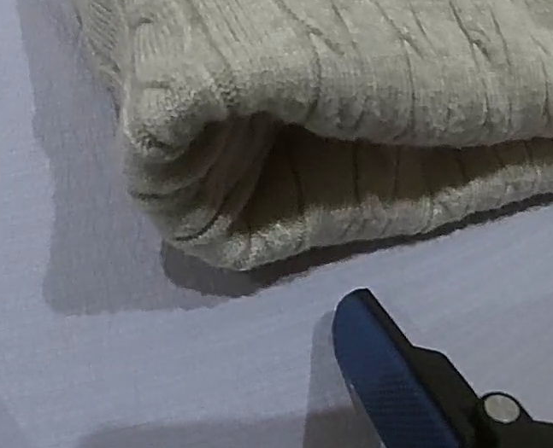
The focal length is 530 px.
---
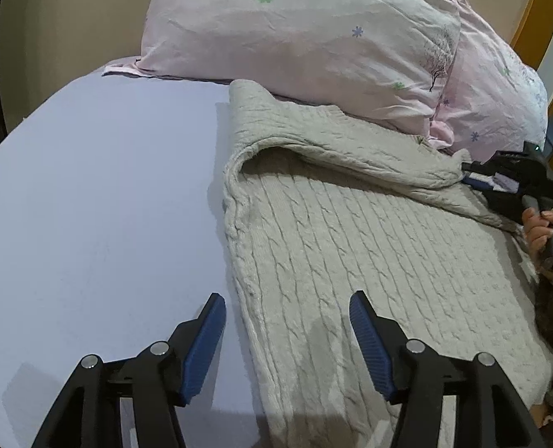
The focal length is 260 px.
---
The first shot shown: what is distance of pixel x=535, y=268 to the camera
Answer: ~17.0 centimetres
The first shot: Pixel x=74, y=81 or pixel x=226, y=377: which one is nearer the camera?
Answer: pixel x=226, y=377
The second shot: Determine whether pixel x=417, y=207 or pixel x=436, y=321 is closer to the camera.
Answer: pixel x=436, y=321
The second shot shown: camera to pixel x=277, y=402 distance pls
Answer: ~10.0 centimetres
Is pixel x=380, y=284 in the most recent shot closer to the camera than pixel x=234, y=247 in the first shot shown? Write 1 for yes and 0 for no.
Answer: 0
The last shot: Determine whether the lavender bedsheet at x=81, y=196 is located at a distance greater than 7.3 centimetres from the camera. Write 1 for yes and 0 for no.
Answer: 1
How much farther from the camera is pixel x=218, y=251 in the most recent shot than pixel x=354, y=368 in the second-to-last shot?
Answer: 3.3 centimetres
